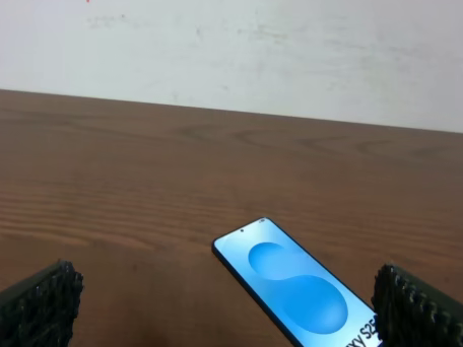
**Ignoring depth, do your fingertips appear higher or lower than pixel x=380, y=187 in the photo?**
Lower.

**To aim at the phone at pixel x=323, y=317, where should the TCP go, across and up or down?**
Right by 7.5 cm / down by 15.3 cm.

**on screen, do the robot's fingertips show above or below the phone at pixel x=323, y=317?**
Above.

